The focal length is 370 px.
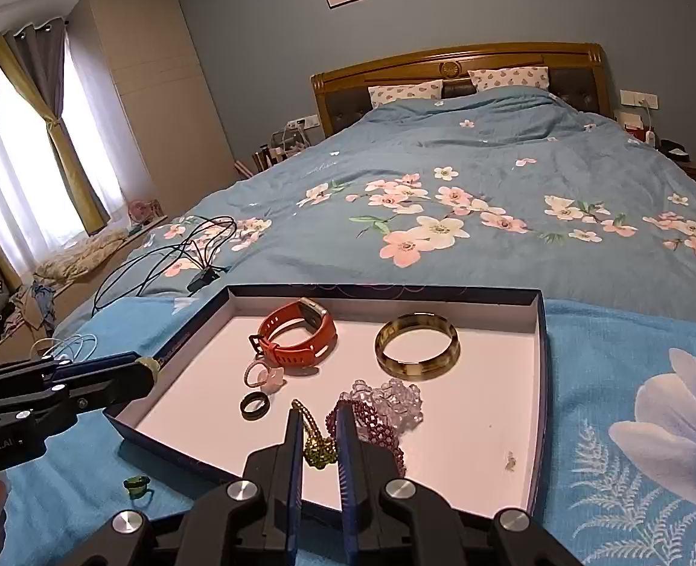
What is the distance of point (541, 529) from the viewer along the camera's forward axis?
0.193 ft

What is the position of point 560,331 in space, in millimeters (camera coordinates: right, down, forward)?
(159, 31, 242)

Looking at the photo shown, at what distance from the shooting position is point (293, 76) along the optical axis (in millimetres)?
2312

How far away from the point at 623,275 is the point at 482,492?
41.5 centimetres

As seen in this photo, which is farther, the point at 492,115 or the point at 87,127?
the point at 87,127

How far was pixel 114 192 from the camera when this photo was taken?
2.313m

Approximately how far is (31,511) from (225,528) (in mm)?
303

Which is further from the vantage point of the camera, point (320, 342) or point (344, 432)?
point (320, 342)

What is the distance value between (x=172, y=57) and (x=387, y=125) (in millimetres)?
1880

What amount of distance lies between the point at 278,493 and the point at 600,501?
0.560 feet

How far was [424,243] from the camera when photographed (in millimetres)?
542

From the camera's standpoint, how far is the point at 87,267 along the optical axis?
1.824 m

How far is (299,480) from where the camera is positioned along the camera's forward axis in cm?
8.2

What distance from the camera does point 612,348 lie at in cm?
21.4

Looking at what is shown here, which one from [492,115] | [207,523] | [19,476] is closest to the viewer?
[207,523]

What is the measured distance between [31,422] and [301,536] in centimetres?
14.4

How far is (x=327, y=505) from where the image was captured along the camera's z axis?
0.175m

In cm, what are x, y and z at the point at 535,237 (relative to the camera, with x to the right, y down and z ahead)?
(29.7, -7.9, 53.5)

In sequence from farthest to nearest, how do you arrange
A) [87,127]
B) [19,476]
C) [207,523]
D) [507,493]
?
1. [87,127]
2. [19,476]
3. [507,493]
4. [207,523]

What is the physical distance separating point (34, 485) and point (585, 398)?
0.445m

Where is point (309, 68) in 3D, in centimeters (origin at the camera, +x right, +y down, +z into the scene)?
(-23.0, -148.5, 223.9)

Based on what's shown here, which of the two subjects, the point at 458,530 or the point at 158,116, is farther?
the point at 158,116

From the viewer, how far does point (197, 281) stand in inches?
28.67
